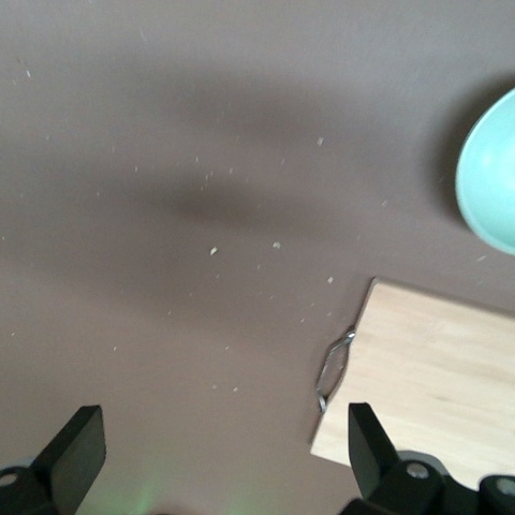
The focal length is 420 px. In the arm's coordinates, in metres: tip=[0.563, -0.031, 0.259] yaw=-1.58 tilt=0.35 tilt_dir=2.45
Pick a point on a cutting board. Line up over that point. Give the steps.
Cutting board: at (449, 370)
Spot straight below the gripper: (301, 220)
Gap right in the picture: about 0.154 m
Gap up in the picture: about -0.145 m
Picture right, in the arm's axes = (cos(yaw), sin(yaw)) = (cos(-1.58), sin(-1.58)) = (-0.009, -1.000)
Picture up, in the arm's axes = (-sin(yaw), cos(yaw)) = (1.000, -0.009)
Move = gap right * picture right + gap up * picture up = 0.154 * (-0.009, -1.000) + (-0.145) * (1.000, -0.009) = (-0.146, -0.153) m
New position = tip + move = (0.563, -0.031) + (-0.146, -0.153) = (0.417, -0.184) m
Length of the move = sqrt((-0.146)^2 + (-0.153)^2) = 0.211 m
Lined up already (within 0.02 m)? 0.211 >= 0.02, so no
